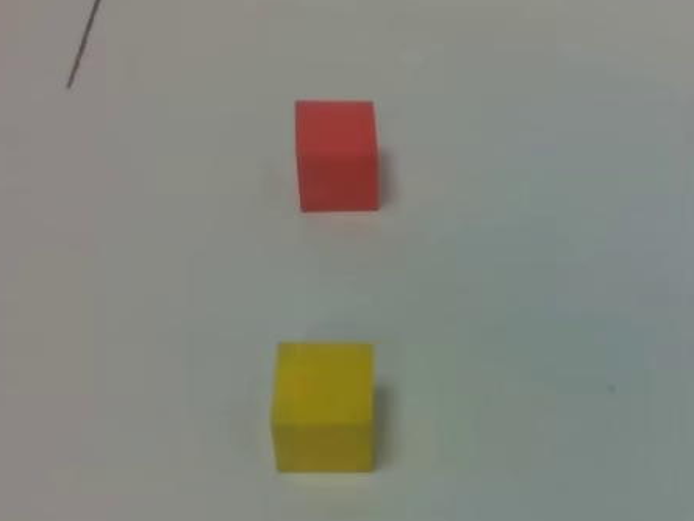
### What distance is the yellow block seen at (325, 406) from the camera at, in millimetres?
About 383 mm.

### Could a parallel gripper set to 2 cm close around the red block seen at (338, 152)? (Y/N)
N.

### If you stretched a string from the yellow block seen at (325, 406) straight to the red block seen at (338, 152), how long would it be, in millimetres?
About 154 mm.

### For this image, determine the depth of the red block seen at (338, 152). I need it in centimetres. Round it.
About 48 cm.

